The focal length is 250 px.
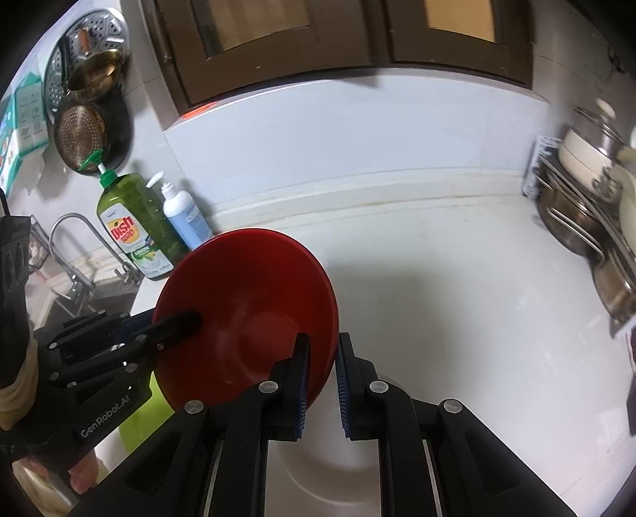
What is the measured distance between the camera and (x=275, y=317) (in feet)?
0.576

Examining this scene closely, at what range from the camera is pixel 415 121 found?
336mm

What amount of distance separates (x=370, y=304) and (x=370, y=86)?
332 mm

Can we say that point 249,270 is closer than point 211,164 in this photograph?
Yes

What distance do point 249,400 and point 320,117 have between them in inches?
15.55

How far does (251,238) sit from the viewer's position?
0.149 meters

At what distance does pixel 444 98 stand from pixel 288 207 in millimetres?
357

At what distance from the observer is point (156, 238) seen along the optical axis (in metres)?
0.369

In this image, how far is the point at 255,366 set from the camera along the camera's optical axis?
163 mm

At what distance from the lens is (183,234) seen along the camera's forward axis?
413 millimetres

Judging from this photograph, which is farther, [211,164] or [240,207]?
[240,207]

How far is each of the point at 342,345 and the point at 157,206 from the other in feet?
1.408

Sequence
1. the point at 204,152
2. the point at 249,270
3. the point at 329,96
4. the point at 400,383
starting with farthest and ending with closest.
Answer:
the point at 204,152, the point at 329,96, the point at 400,383, the point at 249,270

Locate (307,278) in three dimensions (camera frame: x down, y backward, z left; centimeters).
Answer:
(0.3, -14.2, 0.8)

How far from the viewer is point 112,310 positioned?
1.485 feet

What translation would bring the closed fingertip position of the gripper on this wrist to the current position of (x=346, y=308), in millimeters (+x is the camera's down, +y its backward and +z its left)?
(11, -203, -33)

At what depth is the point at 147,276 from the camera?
1.387ft

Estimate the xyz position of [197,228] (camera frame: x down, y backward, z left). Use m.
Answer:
(-0.086, -0.417, 0.235)

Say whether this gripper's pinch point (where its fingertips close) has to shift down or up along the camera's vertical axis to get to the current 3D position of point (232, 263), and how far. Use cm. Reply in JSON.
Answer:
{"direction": "up", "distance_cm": 4.3}

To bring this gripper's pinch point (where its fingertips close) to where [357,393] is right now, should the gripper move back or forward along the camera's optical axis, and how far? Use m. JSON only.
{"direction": "back", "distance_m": 0.053}

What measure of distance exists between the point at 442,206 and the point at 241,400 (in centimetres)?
47.9

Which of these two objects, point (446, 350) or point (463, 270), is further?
point (463, 270)

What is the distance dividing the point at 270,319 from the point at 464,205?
1.451 ft

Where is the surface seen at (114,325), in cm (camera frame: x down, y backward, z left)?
(3.5, -11.9, 14.1)

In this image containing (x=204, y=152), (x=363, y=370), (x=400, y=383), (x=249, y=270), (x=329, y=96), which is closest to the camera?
(x=363, y=370)

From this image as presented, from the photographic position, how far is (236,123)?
33.0 cm

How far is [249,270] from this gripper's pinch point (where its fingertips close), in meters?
0.073
